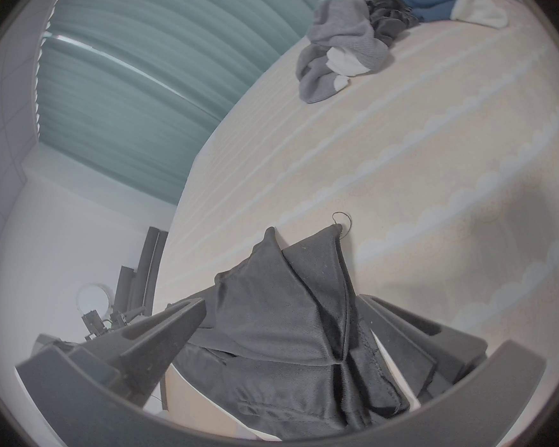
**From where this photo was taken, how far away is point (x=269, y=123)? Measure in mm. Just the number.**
374

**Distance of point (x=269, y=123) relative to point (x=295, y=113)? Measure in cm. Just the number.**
9.9

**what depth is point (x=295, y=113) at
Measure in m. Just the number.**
0.299

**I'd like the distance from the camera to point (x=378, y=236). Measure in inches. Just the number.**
5.1

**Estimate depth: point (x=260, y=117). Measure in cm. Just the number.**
44.5

